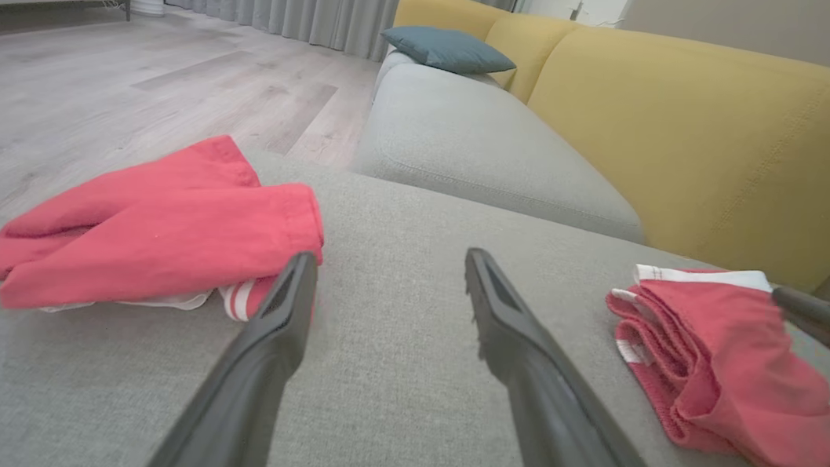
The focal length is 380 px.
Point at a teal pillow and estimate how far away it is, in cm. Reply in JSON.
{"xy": [438, 48], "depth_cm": 159.1}
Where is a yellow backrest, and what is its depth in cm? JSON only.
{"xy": [735, 138], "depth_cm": 62.2}
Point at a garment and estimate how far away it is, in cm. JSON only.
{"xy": [714, 373], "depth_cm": 22.6}
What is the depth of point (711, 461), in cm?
23.4
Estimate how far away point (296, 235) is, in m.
0.227
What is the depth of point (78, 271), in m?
0.188
